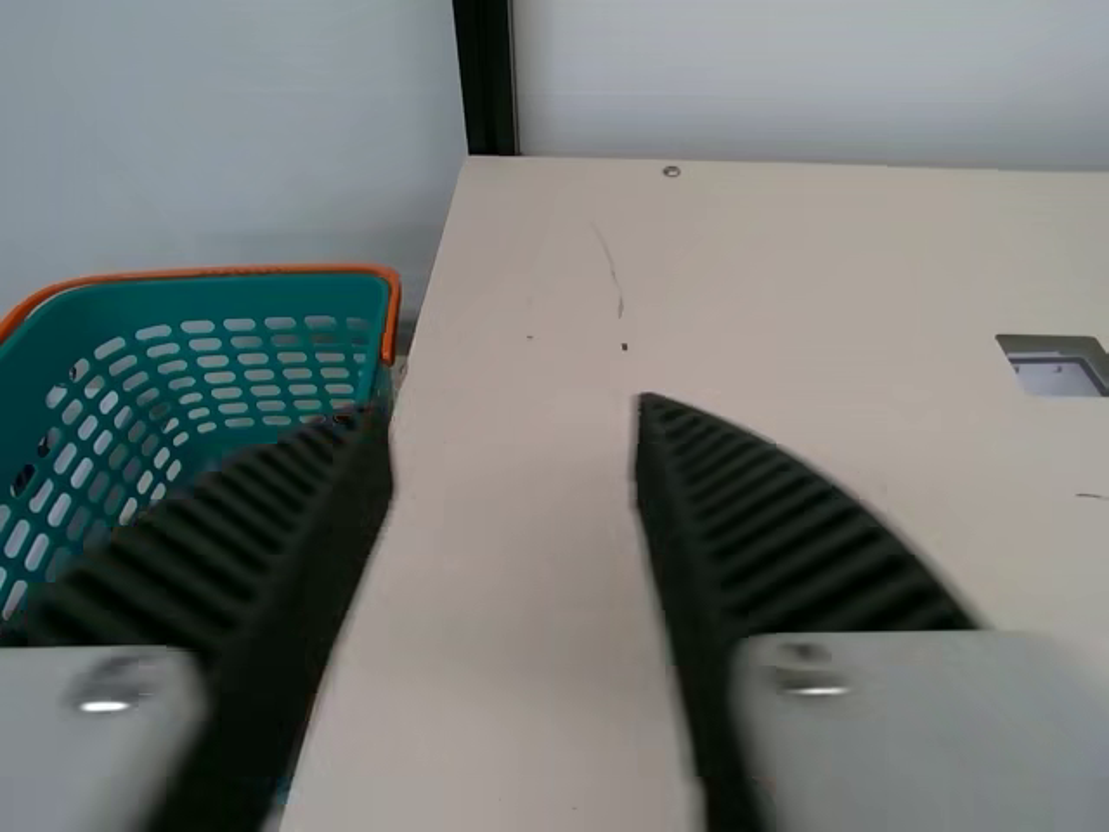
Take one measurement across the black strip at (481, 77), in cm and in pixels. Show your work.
Actual size: about 4.1 cm
Opposite edges: (461, 79), (513, 76)
Size in the image = sqrt((513 - 461)^2 + (79 - 76)^2) = 52 px
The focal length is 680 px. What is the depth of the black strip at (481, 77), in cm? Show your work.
Distance = focal length * actual size / size in the image = 680 * 4.1 / 52 = 53.6 cm
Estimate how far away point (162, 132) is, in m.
0.605
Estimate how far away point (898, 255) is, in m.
0.472
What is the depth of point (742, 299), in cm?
44.0
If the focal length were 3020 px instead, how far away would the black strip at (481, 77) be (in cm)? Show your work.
Distance = focal length * actual size / size in the image = 3020 * 4.1 / 52 = 238.1 cm
